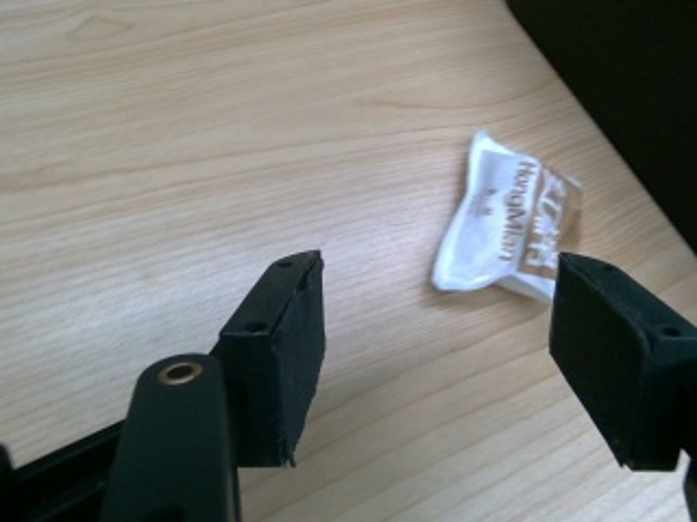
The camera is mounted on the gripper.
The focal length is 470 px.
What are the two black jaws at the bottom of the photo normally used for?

Gripping and picking up objects

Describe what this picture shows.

A small white and brown packet with printed writing lies on a light wood-grain surface, with two black gripper jaws in front and a dark area in the top right corner.

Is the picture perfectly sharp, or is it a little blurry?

A little blurry

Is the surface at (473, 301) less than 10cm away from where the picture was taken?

No.

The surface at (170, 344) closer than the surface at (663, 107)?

Yes.

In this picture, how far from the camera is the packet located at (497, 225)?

15.1cm.

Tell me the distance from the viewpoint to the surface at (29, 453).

12.1cm.

